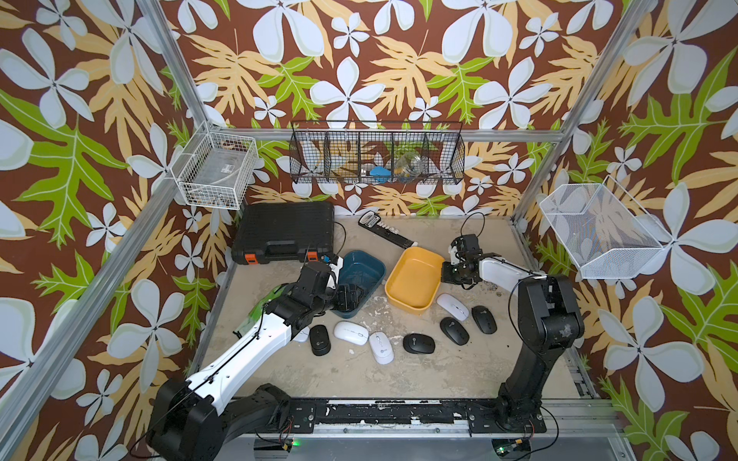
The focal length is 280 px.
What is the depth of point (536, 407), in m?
0.650
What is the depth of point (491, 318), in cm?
91.1
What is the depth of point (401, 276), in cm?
104.2
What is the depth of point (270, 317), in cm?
54.9
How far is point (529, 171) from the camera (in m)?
1.089
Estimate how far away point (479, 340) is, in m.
0.899
